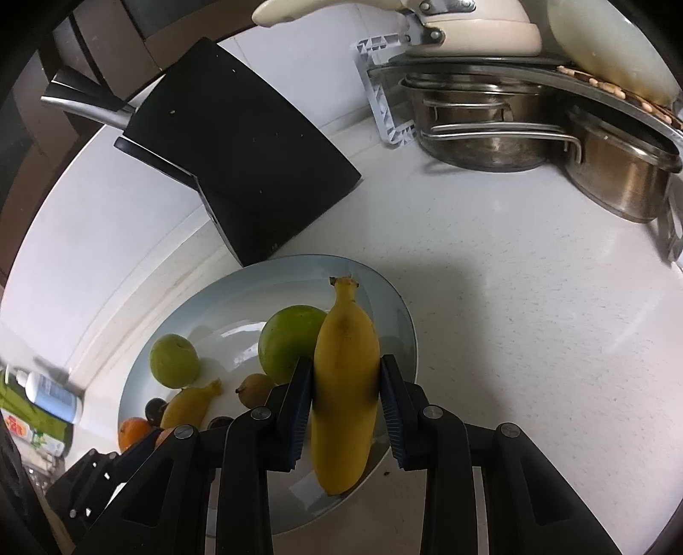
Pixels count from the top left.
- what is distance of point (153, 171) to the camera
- 23.1 cm
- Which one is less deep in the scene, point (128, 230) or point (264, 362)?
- point (264, 362)
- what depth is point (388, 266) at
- 21.1 cm
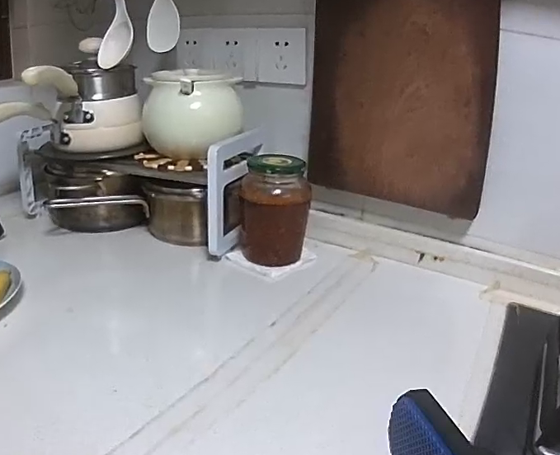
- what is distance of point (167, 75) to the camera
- 72.3 cm
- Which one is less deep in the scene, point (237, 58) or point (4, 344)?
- point (4, 344)
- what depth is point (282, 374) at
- 48.9 cm
